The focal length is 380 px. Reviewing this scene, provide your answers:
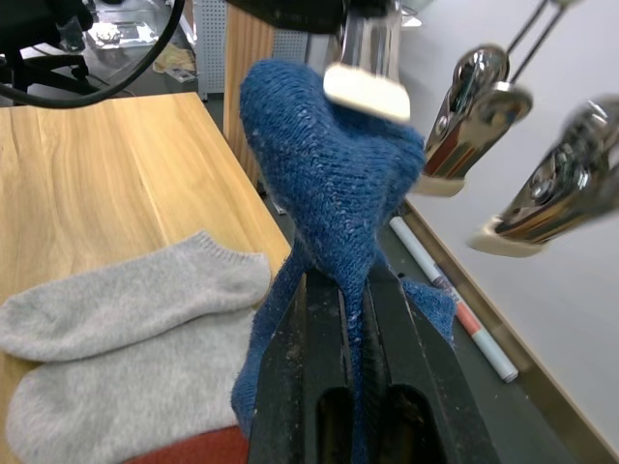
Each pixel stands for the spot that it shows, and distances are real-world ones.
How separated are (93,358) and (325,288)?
0.759 ft

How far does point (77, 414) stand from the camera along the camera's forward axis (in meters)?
0.218

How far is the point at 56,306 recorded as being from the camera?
26.1 cm

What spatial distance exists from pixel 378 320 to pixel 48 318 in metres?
0.269

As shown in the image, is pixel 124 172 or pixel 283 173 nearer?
pixel 283 173

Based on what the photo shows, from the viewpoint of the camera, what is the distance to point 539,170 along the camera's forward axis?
0.424 feet

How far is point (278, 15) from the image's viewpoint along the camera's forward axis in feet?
0.360

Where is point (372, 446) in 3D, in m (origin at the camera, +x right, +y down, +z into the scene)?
(0.011, 0.039, 0.066)

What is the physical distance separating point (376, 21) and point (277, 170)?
52mm

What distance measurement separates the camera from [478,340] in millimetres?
1180

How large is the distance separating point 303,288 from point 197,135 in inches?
16.34

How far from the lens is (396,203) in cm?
9.5

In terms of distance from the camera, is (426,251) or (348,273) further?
(426,251)

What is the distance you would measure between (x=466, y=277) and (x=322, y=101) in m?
1.253

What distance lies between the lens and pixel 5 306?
0.818 ft

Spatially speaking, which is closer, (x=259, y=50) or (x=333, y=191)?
(x=333, y=191)

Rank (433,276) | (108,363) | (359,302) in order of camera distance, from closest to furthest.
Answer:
(359,302) → (108,363) → (433,276)

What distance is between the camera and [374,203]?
3.13 inches

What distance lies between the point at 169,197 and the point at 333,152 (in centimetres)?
32.7

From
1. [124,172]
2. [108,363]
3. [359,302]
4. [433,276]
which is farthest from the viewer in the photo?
[433,276]

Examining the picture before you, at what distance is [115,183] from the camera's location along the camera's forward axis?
373 mm

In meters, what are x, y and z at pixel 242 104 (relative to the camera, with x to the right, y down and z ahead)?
(-0.015, -0.027, 0.083)

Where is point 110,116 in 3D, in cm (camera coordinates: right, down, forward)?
(-23.8, -13.4, 44.7)
